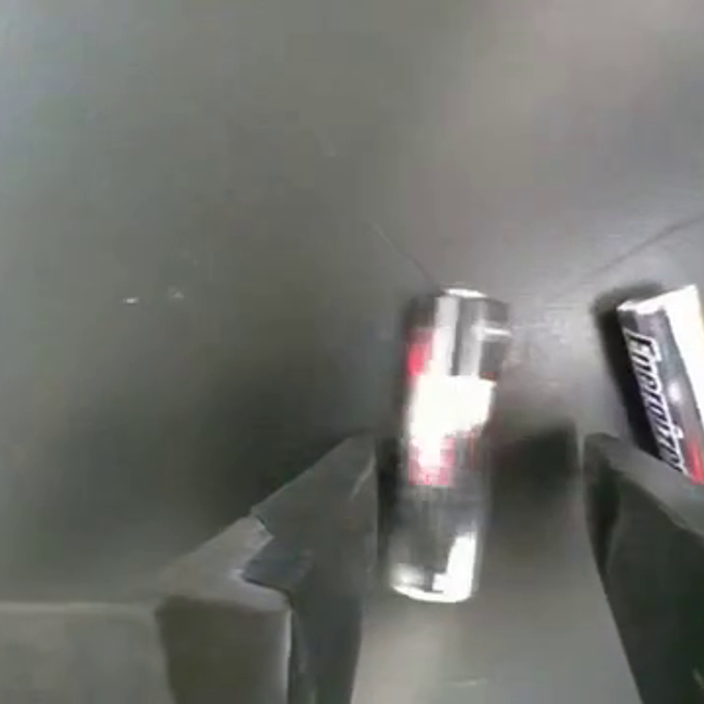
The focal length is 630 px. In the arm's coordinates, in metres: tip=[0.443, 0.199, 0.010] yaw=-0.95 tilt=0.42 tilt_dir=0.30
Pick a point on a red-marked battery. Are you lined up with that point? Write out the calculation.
Red-marked battery: at (439, 440)
Spot straight below the gripper: (465, 458)
Offset right in the picture ≈ -0.005 m
Offset up in the picture ≈ 0.003 m
Picture right, in the arm's axes = (cos(yaw), sin(yaw)) = (cos(-0.95), sin(-0.95)) = (0.582, -0.813)
Picture up, in the arm's axes = (-sin(yaw), cos(yaw)) = (0.813, 0.582)
Move = offset right × picture right + offset up × picture up = -0.005 × (0.582, -0.813) + 0.003 × (0.813, 0.582) = (0.000, 0.006) m
Goal = tip + move = (0.443, 0.199) + (0.000, 0.006) = (0.443, 0.205) m
Length of the move = √(0.000² + 0.006²) = 0.006 m
Lined up (within 0.02 m)? 0.006 < 0.02, so yes
